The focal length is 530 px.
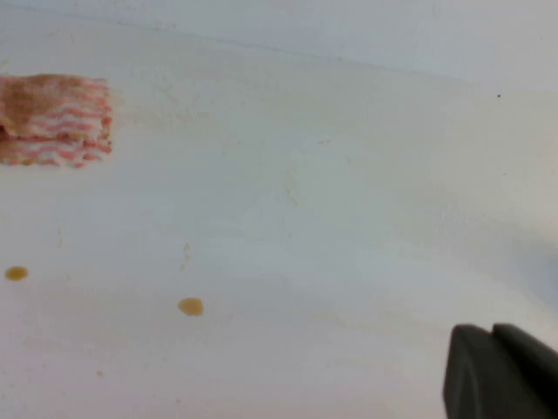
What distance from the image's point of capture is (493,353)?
0.320 ft

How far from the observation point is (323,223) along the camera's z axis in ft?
1.16

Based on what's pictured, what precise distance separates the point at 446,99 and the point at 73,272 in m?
0.38

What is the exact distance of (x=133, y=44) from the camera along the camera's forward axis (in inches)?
19.97

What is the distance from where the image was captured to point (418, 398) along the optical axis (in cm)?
27.0

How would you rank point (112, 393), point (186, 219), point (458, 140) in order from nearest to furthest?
point (112, 393)
point (186, 219)
point (458, 140)

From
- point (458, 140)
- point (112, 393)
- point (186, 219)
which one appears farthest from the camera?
point (458, 140)

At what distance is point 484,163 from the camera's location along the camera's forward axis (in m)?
0.44

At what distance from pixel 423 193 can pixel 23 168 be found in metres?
0.28

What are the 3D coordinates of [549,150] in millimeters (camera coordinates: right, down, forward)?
(246, -58, 471)

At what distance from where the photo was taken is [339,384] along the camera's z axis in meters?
0.27

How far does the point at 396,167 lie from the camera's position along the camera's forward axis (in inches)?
16.37

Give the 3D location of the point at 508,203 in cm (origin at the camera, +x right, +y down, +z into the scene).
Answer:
(18.0, -0.9, 40.4)

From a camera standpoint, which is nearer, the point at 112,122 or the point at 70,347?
the point at 70,347

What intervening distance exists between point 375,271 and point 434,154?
0.15 metres

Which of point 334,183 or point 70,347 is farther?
point 334,183

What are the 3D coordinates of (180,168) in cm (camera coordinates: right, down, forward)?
(-6.5, -3.3, 37.6)

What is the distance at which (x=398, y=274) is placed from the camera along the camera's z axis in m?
0.33

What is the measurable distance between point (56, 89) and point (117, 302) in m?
0.19

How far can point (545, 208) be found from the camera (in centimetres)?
40.8

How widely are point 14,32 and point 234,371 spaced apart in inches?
15.73

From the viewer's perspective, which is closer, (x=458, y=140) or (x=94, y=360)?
(x=94, y=360)

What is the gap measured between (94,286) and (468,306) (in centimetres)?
21.8
